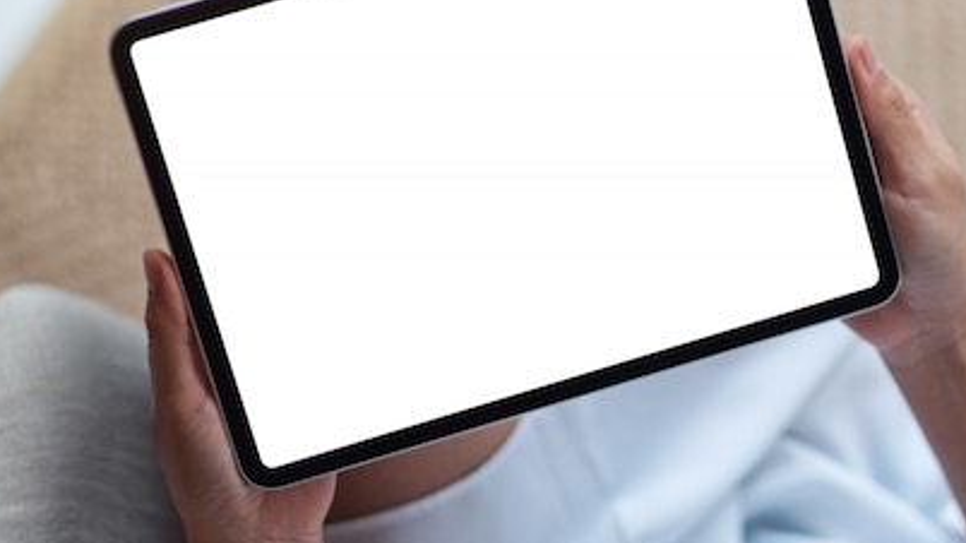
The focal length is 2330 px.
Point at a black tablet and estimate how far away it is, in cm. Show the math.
Location: (510, 162)
Endpoints: (179, 263), (842, 61)
Size in the image = sqrt((842 - 179)^2 + (263 - 61)^2) = 693 px
True size ≈ 24.6 cm
Distance = focal length * true size / size in the image = 2330 * 24.6 / 693 = 82.7 cm
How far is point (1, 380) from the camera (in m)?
0.91
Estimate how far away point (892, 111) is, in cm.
86.6
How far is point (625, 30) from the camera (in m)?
0.82
